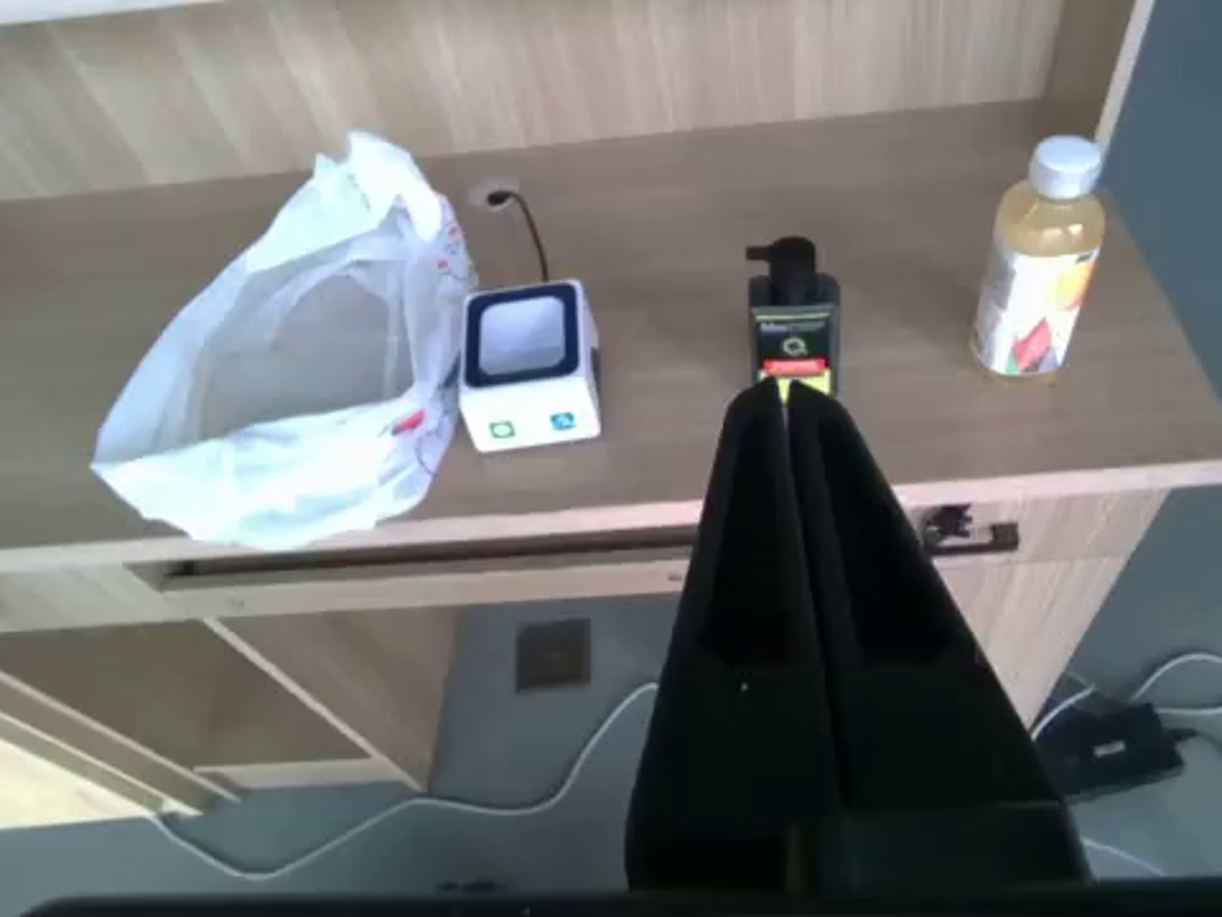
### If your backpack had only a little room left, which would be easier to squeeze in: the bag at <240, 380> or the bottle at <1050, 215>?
the bottle

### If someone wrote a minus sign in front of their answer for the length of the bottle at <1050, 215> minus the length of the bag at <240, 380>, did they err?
no

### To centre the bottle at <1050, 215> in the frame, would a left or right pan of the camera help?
right

